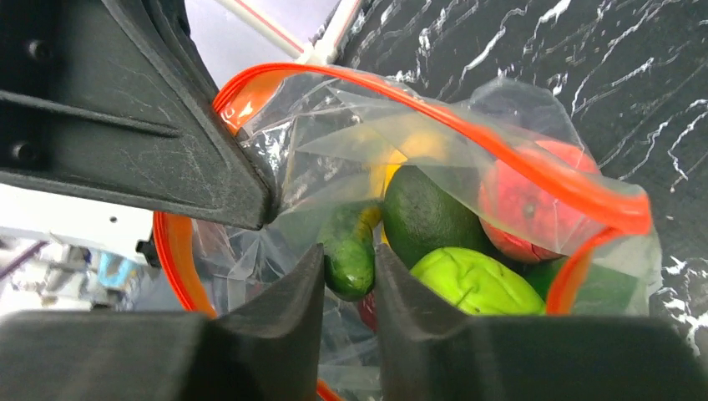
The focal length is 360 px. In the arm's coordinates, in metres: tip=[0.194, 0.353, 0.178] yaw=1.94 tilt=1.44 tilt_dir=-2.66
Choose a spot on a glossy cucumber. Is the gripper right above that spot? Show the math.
Glossy cucumber: at (351, 271)
Going straight down, the gripper lands at: (350, 250)
Offset right in the image ≈ 0.010 m
Offset up in the image ≈ -0.015 m
Image right, in the arm's axes = (cos(yaw), sin(yaw)) = (cos(1.94), sin(1.94)) = (-0.361, 0.933)
Image up, in the arm's axes = (-sin(yaw), cos(yaw)) = (-0.933, -0.361)
Move = offset right * image right + offset up * image up = 0.010 * (-0.361, 0.933) + (-0.015) * (-0.933, -0.361) = (0.010, 0.015) m
Goal = tip + move = (0.194, 0.353) + (0.010, 0.015) = (0.204, 0.368) m
Length of the move = sqrt(0.010^2 + 0.015^2) = 0.018 m
Lined up (within 0.02 m)? 0.018 < 0.02, so yes
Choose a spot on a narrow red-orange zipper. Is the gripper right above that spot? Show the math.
Narrow red-orange zipper: at (518, 159)
Going straight down, the gripper lands at: (350, 250)
Offset right in the image ≈ 0.075 m
Offset up in the image ≈ -0.005 m, ignoring height (the point only appears above the landing spot because of the viewpoint)
Image right, in the arm's axes = (cos(yaw), sin(yaw)) = (cos(1.94), sin(1.94)) = (-0.361, 0.933)
Image up, in the arm's axes = (-sin(yaw), cos(yaw)) = (-0.933, -0.361)
Move = offset right * image right + offset up * image up = 0.075 * (-0.361, 0.933) + (-0.005) * (-0.933, -0.361) = (-0.022, 0.072) m
Goal = tip + move = (0.194, 0.353) + (-0.022, 0.072) = (0.172, 0.425) m
Length of the move = sqrt((-0.022)^2 + 0.072^2) = 0.075 m
Lined up (within 0.02 m)? 0.075 >= 0.02, so no
